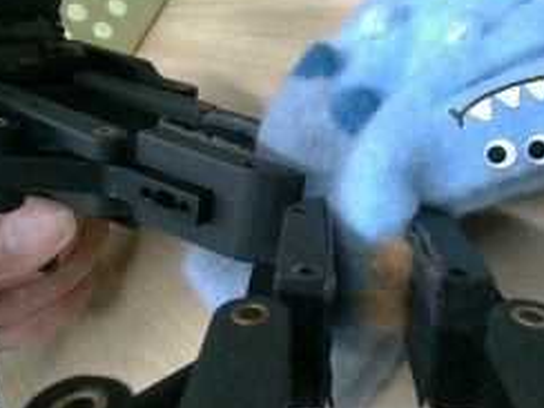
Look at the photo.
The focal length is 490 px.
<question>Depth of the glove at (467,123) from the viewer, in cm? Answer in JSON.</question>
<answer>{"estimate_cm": 8.1}</answer>
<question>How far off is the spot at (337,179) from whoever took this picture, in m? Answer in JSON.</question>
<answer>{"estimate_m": 0.111}</answer>
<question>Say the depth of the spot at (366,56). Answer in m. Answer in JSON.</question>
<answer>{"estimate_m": 0.127}</answer>
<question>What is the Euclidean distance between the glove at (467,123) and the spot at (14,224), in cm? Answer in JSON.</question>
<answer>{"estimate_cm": 12.0}</answer>
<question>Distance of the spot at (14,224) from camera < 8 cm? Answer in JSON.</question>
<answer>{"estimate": false}</answer>
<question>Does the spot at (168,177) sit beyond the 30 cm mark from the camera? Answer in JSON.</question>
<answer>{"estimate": false}</answer>
